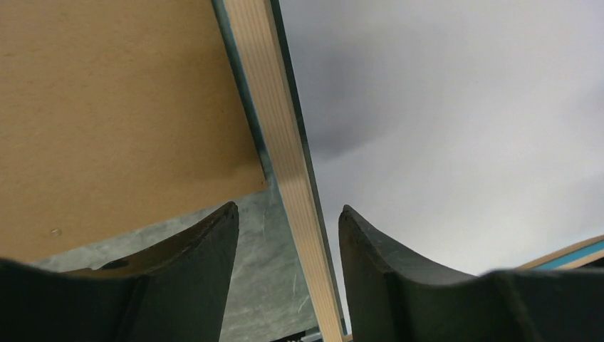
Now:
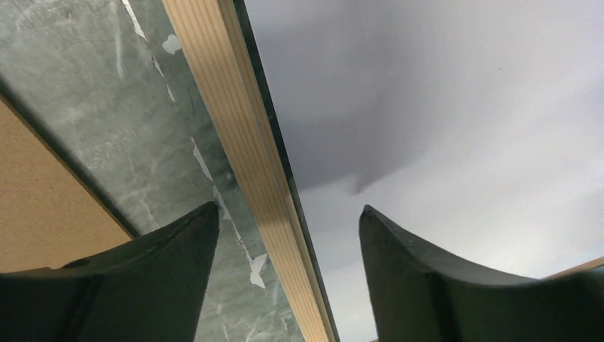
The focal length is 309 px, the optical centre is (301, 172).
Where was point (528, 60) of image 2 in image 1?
[574, 53]
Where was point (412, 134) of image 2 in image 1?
[484, 104]
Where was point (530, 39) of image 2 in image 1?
[579, 35]
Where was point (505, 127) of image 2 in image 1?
[548, 107]
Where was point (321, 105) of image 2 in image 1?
[429, 69]
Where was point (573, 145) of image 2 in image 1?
[592, 131]
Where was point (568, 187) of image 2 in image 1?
[582, 169]
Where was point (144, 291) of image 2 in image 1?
on the gripper
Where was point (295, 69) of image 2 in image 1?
[419, 36]
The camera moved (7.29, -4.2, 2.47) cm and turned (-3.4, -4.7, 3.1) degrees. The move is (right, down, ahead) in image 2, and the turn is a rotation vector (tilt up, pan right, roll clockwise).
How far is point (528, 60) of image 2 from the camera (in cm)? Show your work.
Match in image 1: (574, 53)
Lens distortion: small
With the camera's turn undone = (574, 53) rotated by (3.4, 4.7, -3.1) degrees = (623, 3)
Parallax in x = 623 - 528 = 95 px
Pixels from centre = 623 - 301 = 322 px
Depth = (focal length * move right - pixels from centre * move ahead) / parallax = (309 * 7.29 - 322 * 2.47) / 95 = (2252.61 - 795.34) / 95 = 1457.27 / 95 = 15.3 cm
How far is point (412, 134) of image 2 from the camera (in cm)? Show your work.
Match in image 1: (484, 104)
Lens distortion: small
With the camera's turn undone = (484, 104) rotated by (3.4, 4.7, -3.1) degrees = (519, 69)
Parallax in x = 519 - 412 = 107 px
Pixels from centre = 519 - 301 = 218 px
Depth = (focal length * move right - pixels from centre * move ahead) / parallax = (309 * 7.29 - 218 * 2.47) / 107 = (2252.61 - 538.46) / 107 = 1714.15 / 107 = 16.0 cm
